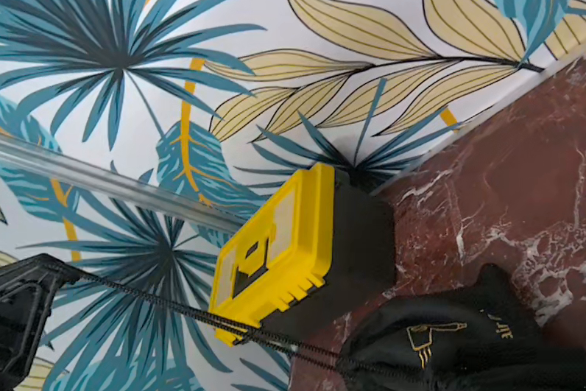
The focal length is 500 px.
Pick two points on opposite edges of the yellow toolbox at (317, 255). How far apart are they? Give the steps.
True size ≈ 28.2 cm
Edges: (250, 325), (374, 197)
Apparent size = √((374 − 250)² + (325 − 197)²) = 178 px
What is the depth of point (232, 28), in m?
0.66
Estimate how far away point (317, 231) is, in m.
0.70
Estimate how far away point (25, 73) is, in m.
0.75
